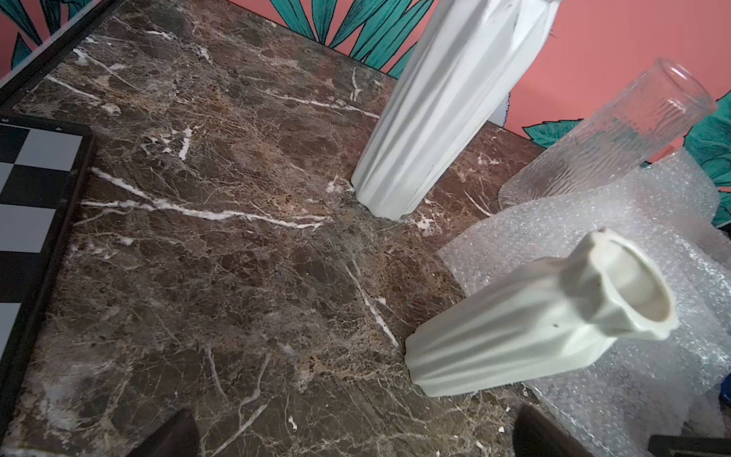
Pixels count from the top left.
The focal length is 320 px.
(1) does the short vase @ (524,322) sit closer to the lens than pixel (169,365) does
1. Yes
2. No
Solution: 1. Yes
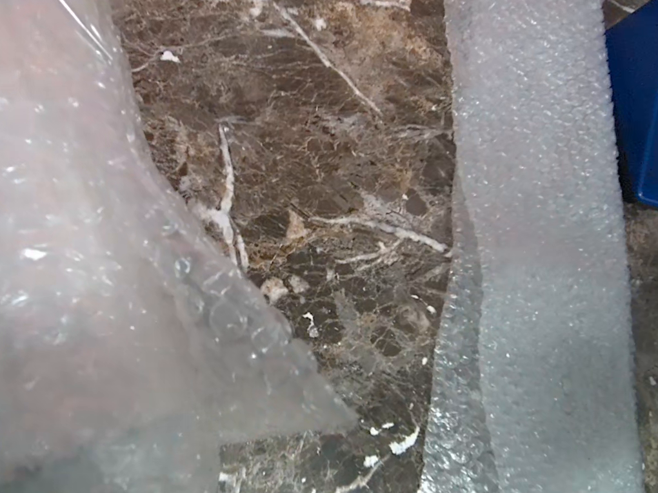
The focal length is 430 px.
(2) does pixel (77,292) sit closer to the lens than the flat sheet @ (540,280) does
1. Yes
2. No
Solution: 1. Yes
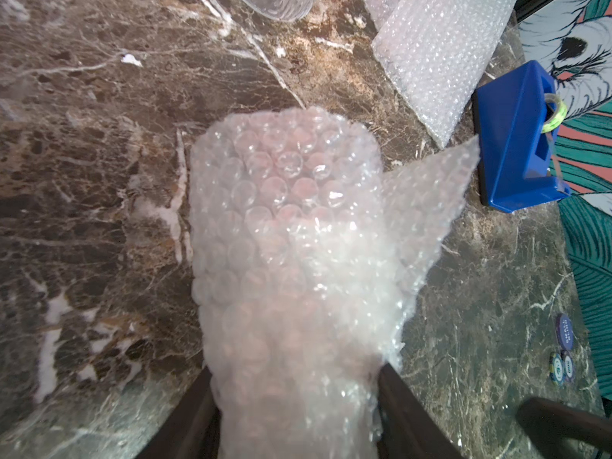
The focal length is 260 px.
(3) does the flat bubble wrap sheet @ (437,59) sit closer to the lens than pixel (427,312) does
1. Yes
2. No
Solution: 2. No
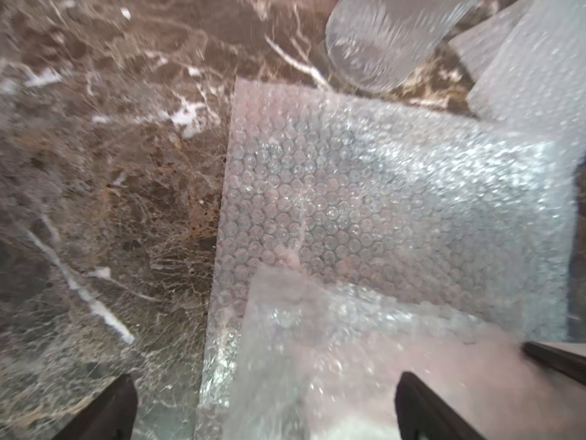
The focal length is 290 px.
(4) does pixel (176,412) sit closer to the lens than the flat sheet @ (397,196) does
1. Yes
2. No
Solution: 1. Yes
